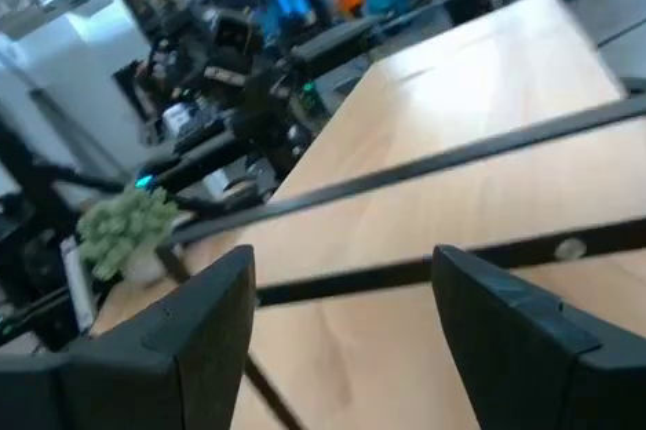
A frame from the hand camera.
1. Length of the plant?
I'd guess 14.6 centimeters.
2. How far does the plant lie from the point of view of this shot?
62.3 centimeters.
